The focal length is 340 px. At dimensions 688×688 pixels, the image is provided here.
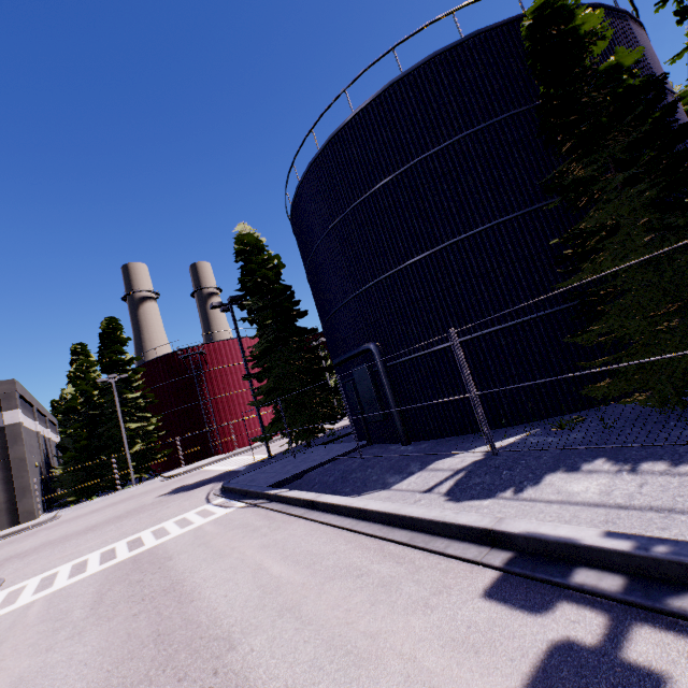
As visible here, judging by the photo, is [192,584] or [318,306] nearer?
[192,584]

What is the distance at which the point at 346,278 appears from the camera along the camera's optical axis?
14102 mm

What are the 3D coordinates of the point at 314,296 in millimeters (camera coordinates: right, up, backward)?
(-1546, 2501, -17984)

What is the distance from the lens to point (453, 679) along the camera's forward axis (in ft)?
9.46

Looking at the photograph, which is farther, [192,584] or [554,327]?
[554,327]

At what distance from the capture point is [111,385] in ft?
107

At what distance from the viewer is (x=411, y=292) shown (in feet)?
39.3

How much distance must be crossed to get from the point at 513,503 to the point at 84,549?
14.0 m

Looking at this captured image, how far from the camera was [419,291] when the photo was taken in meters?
11.8

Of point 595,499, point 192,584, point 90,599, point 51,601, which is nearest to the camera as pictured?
point 595,499

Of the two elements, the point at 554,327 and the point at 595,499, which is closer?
the point at 595,499

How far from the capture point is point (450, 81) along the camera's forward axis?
443 inches

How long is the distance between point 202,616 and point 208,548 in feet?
10.7

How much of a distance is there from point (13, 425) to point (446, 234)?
3410 centimetres

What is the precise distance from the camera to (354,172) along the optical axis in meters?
13.1

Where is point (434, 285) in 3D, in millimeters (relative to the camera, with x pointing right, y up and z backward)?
(3033, 1956, -11484)

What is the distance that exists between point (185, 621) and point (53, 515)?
28101 millimetres

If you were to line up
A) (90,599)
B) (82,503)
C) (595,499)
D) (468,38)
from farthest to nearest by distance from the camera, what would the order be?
(82,503) > (468,38) > (90,599) > (595,499)

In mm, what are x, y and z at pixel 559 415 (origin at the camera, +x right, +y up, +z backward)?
(6207, -2059, -9906)

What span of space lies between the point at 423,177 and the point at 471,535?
10.7 metres

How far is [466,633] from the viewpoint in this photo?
10.9ft

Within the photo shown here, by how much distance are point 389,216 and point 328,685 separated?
12.0 m

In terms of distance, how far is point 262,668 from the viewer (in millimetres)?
3689
